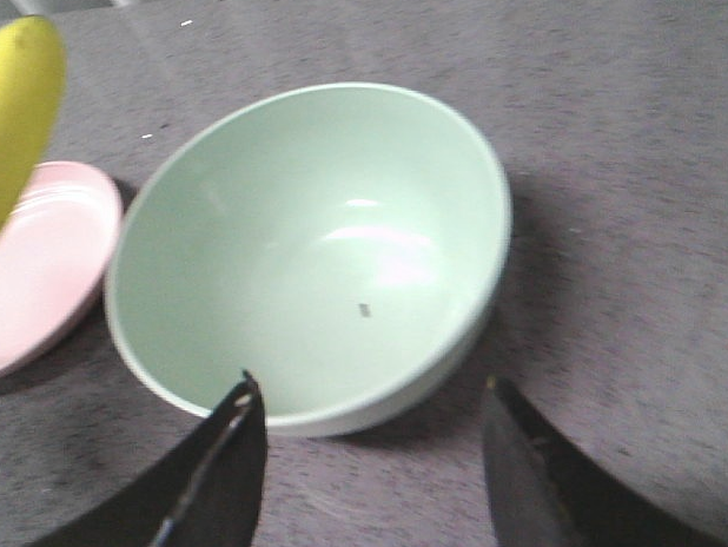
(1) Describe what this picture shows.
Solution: A pale green bowl sits on a speckled dark grey surface between two dark gripper fingers, with part of a pink dish and a yellow object at the left edge.
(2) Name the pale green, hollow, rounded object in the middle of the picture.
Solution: A bowl
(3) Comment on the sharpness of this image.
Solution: The image is somewhat soft and blurry, with little fine detail.
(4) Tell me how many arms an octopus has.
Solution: An octopus has eight arms.
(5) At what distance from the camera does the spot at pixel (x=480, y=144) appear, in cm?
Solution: It's about 26.7 cm away.
